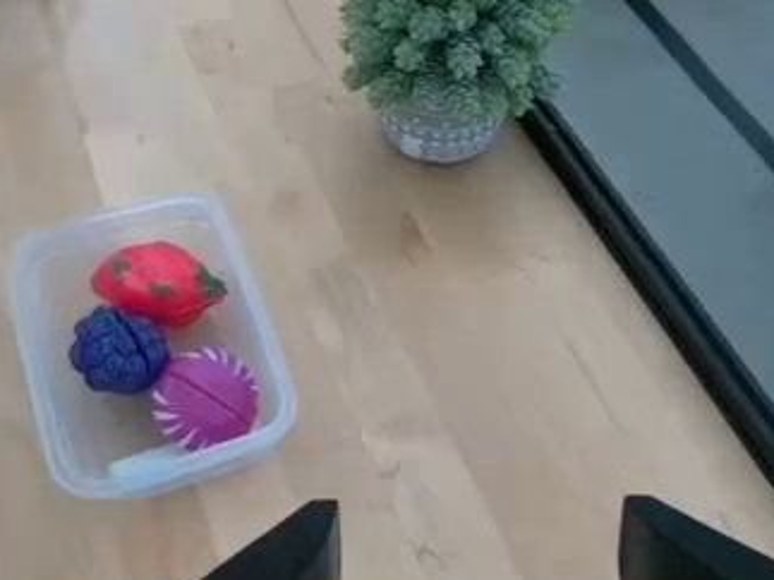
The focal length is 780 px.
Could a parallel gripper set to 27 mm close around the magenta ball? Answer yes or no.
=> no
Tell me the distance from the camera to the magenta ball. Reply in plain English.
=> The distance between the camera and the magenta ball comes out to 395 mm.
